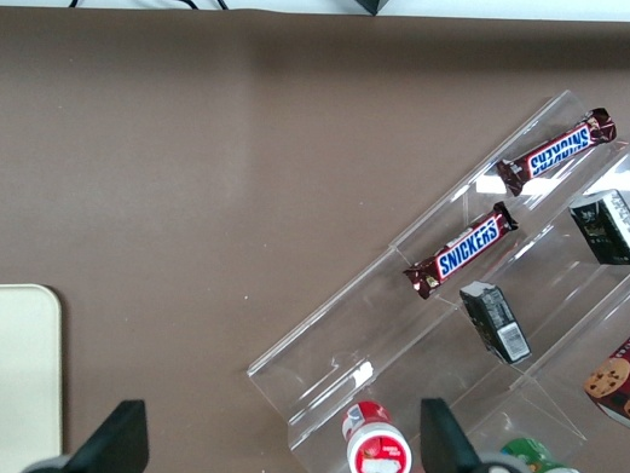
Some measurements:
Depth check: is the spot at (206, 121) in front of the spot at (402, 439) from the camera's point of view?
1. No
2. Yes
1. No

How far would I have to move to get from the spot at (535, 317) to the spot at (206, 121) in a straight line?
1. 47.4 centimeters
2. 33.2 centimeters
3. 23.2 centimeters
1. 47.4 centimeters

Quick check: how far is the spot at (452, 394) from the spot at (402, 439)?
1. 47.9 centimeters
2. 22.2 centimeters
2. 22.2 centimeters

